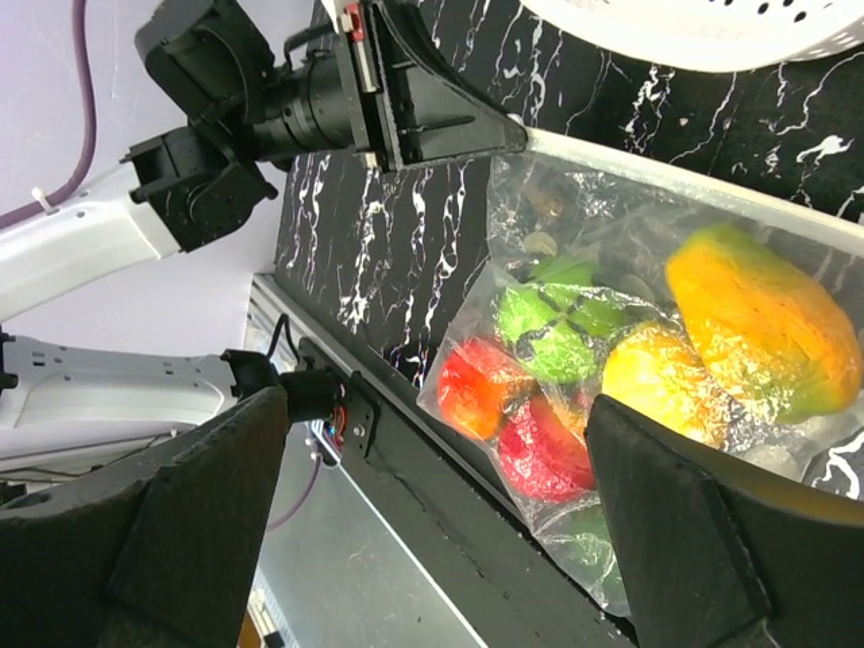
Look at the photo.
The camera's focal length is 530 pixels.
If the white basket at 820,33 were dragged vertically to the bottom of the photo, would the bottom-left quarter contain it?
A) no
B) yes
A

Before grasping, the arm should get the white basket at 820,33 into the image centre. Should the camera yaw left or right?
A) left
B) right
B

